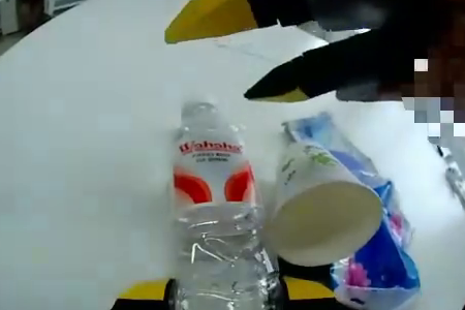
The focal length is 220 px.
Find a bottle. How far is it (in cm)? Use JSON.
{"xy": [228, 289], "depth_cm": 9.4}
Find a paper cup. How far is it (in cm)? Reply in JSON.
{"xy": [327, 214], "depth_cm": 10.7}
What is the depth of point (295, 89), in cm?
12.4
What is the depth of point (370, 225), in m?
0.108
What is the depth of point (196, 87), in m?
0.250
